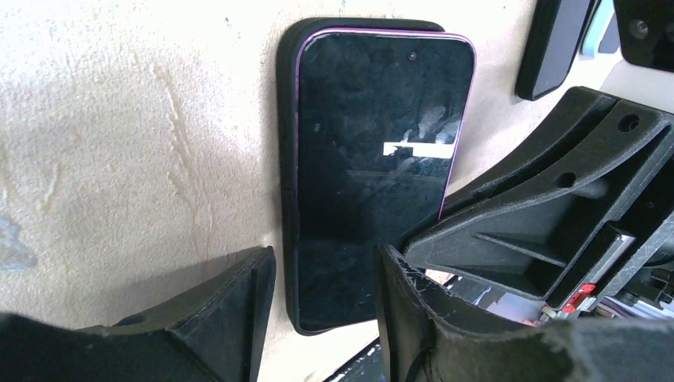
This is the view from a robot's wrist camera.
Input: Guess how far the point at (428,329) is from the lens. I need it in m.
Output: 0.066 metres
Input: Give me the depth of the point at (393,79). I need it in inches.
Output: 4.9 inches
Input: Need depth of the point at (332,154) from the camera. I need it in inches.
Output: 5.2 inches
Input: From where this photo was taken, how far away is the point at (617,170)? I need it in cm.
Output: 14.8 centimetres
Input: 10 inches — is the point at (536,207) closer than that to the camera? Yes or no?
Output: Yes
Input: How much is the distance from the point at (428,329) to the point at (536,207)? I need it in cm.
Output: 12.4 centimetres
